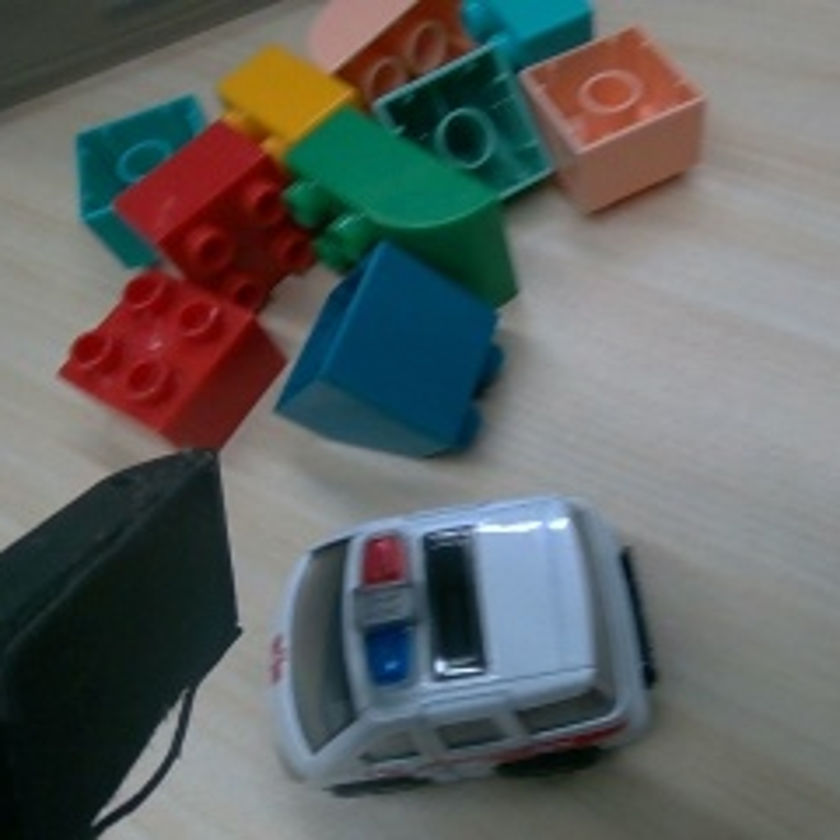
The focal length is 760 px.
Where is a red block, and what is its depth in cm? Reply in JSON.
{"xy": [180, 362], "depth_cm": 15.7}
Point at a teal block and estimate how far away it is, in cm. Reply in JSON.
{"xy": [456, 110], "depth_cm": 17.9}
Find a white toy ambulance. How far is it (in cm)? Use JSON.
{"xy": [463, 652], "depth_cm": 10.4}
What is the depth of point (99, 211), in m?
0.175
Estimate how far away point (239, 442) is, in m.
0.169
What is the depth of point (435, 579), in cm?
10.9
